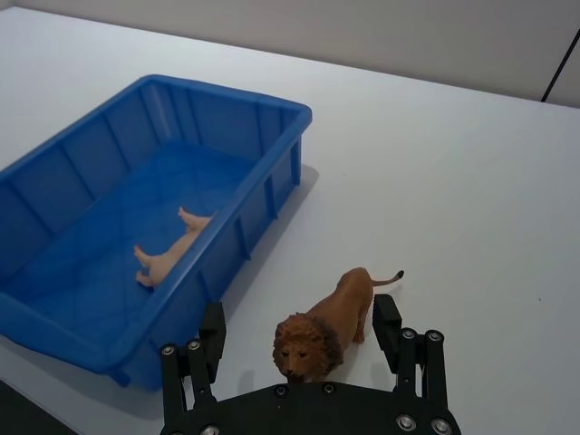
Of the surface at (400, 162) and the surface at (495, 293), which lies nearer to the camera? surface at (495, 293)
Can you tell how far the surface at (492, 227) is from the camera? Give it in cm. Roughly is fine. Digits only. 30
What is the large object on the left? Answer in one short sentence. It is a blue plastic bin.
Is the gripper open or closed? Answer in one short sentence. The gripper is open.
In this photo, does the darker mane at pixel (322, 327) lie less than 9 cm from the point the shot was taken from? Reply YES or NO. NO
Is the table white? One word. Yes
